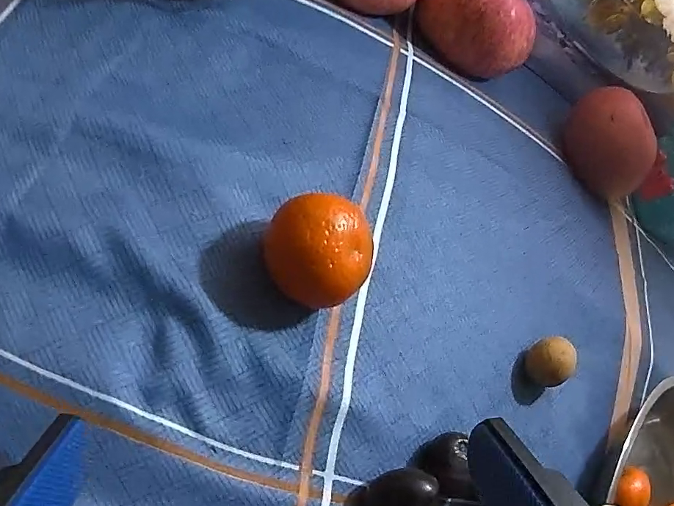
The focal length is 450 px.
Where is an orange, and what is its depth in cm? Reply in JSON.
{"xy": [319, 250], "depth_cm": 13.9}
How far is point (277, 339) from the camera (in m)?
0.158
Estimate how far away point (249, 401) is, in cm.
15.0
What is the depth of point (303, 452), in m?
0.150
